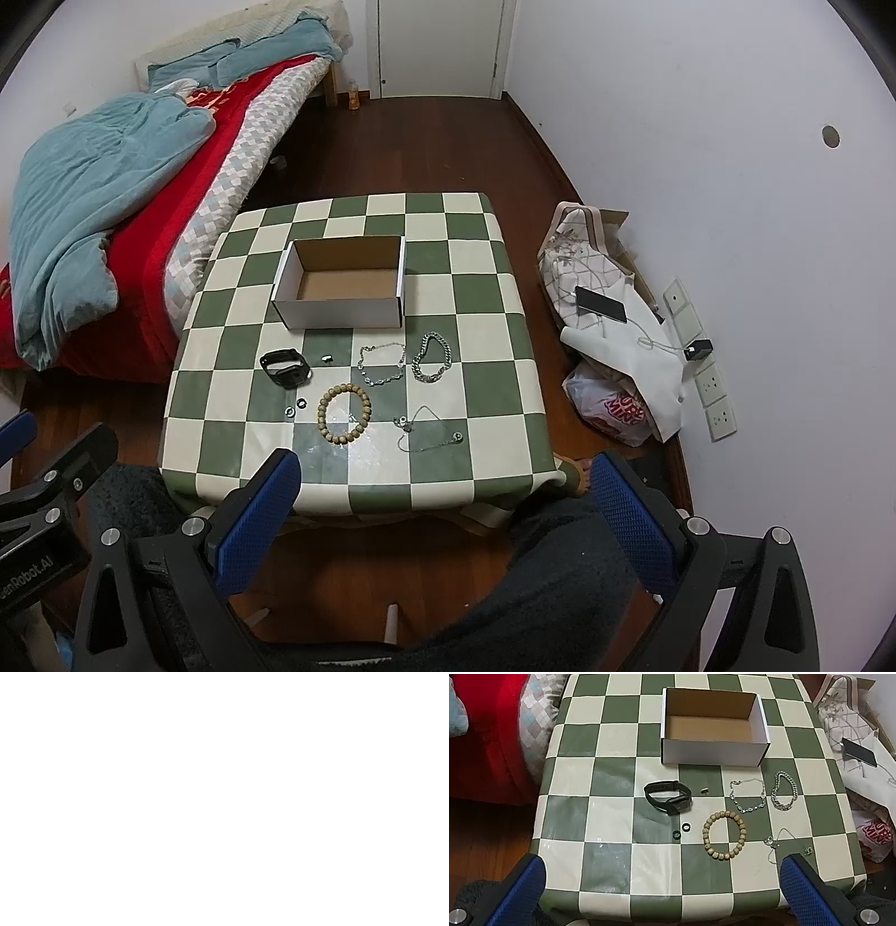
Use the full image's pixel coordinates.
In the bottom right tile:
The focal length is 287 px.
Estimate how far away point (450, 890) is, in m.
0.738
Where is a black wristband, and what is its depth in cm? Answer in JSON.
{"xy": [669, 797], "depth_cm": 46.4}
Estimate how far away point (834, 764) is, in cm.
50.0
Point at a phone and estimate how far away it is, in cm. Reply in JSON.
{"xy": [858, 751], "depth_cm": 80.2}
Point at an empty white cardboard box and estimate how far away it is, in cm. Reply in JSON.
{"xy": [713, 728], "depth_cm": 53.8}
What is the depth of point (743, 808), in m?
0.454
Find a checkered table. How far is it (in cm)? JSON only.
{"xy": [613, 861], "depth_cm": 40.7}
